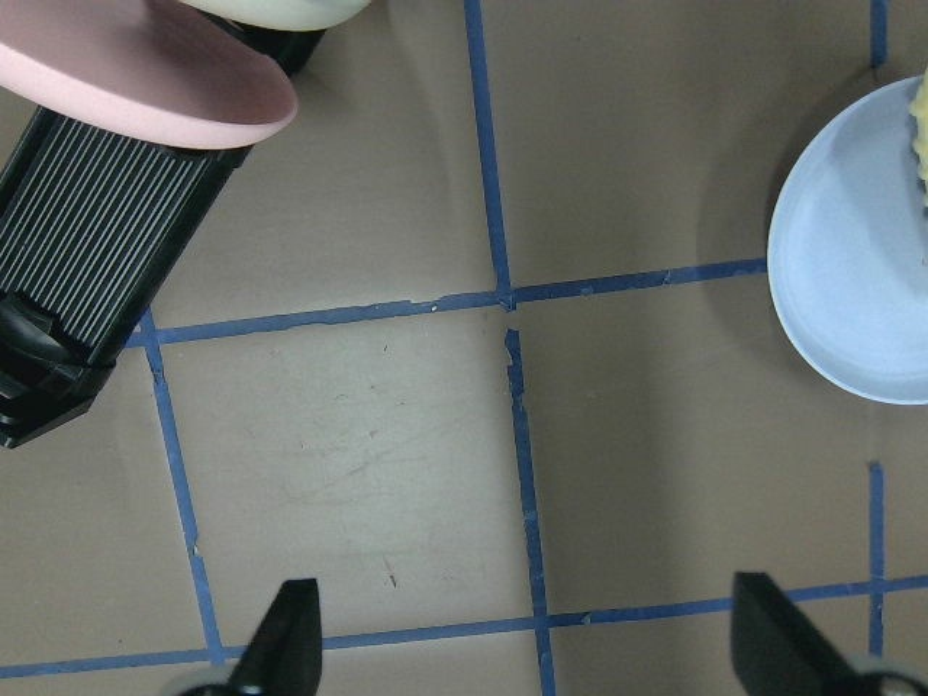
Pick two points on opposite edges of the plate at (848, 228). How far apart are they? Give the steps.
Real size ≈ 17.1 cm
Edges: (848, 109), (848, 389)
Size in pixels = 389 - 109 = 280 px
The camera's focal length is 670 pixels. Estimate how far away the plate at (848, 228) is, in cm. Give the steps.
Distance = focal length · real size / size in pixels = 670 · 17.1 / 280 = 40.9 cm
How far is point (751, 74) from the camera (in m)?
0.42
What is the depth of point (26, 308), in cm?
42.5
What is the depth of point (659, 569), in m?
0.48
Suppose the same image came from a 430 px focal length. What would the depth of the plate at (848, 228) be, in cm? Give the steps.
Distance = focal length · real size / size in pixels = 430 · 17.1 / 280 = 26.3 cm
